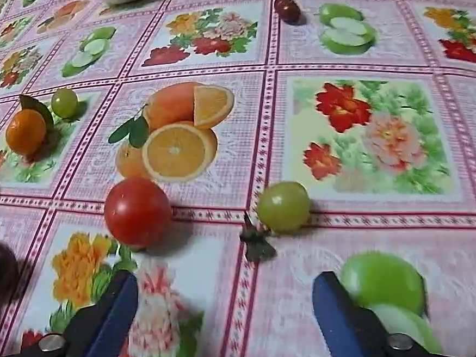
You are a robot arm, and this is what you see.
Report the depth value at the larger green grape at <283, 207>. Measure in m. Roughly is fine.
about 0.14 m

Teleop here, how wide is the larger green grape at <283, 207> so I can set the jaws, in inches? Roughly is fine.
about 1 in

